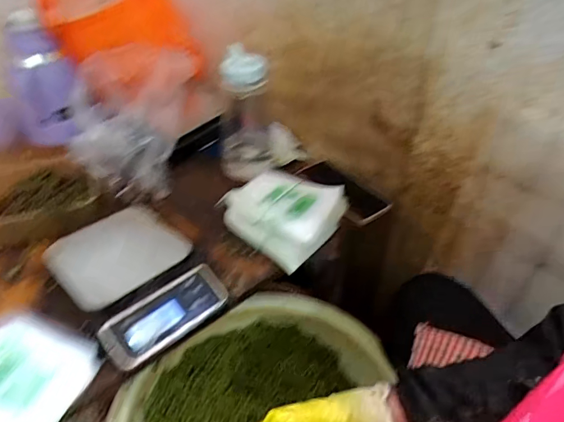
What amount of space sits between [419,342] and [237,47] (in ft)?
1.62

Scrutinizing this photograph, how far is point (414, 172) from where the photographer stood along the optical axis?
0.66 metres

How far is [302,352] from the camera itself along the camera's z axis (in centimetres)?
65.5

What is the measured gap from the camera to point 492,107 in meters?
0.53

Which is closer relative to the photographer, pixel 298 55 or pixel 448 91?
pixel 448 91

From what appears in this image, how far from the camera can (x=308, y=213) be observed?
606 millimetres

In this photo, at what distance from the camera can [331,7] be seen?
65.5 centimetres

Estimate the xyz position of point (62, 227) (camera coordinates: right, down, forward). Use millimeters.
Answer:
(-310, 24, 593)

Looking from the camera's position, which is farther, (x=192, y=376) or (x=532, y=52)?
(x=192, y=376)

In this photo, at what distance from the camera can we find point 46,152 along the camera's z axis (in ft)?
2.70

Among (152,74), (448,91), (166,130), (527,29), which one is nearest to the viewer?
(527,29)

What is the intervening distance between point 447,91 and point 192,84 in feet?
1.30

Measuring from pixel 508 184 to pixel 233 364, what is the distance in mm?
455

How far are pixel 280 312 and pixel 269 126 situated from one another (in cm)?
34.2

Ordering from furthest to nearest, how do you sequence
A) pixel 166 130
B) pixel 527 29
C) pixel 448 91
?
1. pixel 166 130
2. pixel 448 91
3. pixel 527 29

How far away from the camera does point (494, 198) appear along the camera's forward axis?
22.08 inches

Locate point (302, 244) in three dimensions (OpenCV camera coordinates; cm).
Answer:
(2.8, 4.5, 56.5)

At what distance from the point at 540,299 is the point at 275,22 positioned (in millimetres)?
654

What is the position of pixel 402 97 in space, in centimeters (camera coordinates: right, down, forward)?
(18.1, -17.2, 63.3)

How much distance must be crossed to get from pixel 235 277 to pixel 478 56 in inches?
16.50

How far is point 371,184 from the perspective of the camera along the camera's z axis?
749 mm

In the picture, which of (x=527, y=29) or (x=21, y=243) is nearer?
(x=527, y=29)

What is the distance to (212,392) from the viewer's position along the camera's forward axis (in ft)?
1.92
